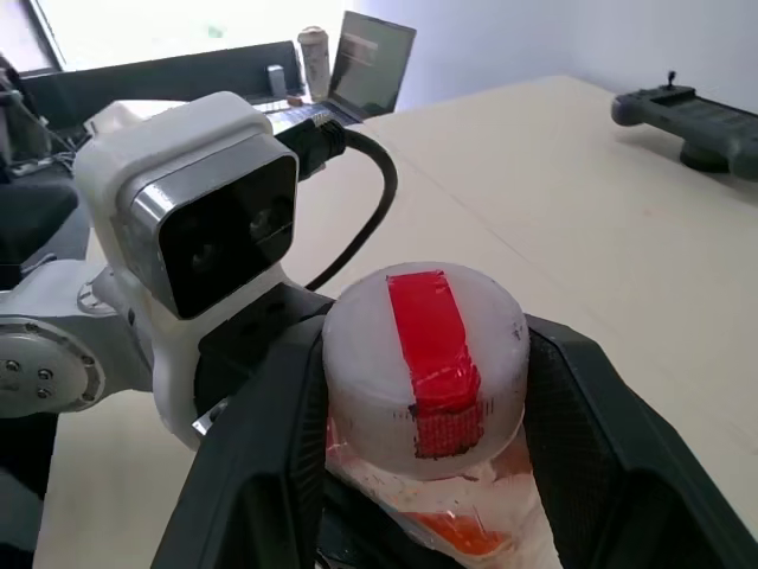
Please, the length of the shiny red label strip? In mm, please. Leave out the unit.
34
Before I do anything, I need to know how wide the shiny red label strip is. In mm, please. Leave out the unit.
11
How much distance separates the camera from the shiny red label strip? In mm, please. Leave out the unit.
75
